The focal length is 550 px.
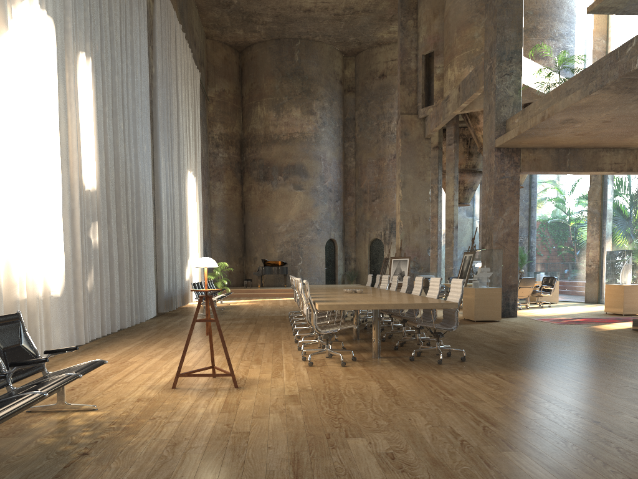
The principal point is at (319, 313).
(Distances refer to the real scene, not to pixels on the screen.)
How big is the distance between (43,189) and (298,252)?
19.0 m

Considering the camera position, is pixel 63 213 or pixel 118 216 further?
pixel 118 216

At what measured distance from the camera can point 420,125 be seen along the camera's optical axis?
752 inches

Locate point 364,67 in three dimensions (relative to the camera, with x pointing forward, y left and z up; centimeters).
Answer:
(2628, -217, 1179)

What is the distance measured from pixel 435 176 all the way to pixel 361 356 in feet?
48.2

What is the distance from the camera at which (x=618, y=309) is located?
1304 cm

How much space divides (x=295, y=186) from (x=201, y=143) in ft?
15.6

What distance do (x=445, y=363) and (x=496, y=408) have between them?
2179mm

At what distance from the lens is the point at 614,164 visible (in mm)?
12580

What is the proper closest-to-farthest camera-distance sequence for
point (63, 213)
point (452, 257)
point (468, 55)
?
point (63, 213) < point (468, 55) < point (452, 257)

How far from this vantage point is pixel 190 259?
18069 millimetres

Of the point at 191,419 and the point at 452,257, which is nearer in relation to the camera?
the point at 191,419

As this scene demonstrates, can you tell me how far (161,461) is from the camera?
10.9 feet

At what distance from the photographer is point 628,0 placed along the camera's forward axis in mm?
10356

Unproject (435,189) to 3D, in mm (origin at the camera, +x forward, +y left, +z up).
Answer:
(20338, -4316, 4613)

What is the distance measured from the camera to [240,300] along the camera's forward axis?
67.1 feet

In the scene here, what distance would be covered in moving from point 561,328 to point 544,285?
5.64 m

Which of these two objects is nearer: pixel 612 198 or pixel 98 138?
pixel 98 138

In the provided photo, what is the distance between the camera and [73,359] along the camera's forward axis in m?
7.19

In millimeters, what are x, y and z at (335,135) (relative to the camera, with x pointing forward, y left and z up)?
(26130, -788, 8484)

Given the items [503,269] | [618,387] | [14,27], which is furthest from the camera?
[503,269]

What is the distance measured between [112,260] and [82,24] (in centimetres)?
364

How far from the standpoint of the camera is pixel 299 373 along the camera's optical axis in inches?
239
